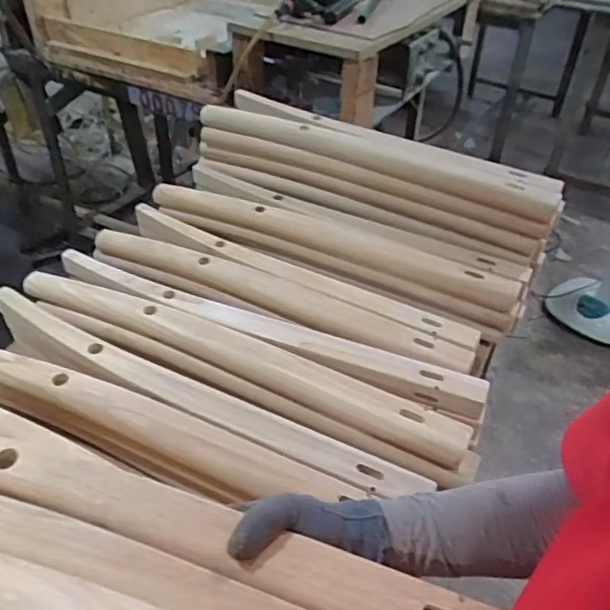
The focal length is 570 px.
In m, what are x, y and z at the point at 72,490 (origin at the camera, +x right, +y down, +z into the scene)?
(-0.180, 0.144, 0.444)

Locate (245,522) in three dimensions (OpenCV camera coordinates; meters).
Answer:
(-0.043, 0.156, 0.412)

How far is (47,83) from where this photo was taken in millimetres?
1792

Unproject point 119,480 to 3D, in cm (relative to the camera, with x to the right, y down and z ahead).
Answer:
(-14.4, 13.6, 44.5)

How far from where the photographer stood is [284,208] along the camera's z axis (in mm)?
947

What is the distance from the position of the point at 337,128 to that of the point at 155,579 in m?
0.76

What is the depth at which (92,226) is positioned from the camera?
215.6cm

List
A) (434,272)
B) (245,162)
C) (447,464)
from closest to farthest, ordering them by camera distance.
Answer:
(447,464) < (434,272) < (245,162)

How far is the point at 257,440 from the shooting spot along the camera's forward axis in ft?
1.92

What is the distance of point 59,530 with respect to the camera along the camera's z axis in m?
0.42

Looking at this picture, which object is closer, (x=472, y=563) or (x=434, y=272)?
(x=472, y=563)

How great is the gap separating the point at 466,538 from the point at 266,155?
0.74m

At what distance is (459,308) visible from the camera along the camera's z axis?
0.82 metres

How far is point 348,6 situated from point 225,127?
0.59 m

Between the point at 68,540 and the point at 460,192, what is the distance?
69.9 centimetres

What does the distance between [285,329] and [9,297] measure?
36.6cm

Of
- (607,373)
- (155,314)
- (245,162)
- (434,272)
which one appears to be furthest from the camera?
(607,373)

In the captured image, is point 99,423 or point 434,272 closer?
point 99,423

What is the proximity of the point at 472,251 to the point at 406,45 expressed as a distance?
0.79 m

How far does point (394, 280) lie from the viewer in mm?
854

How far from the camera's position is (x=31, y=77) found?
1774mm

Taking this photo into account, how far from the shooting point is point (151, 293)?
0.77 metres
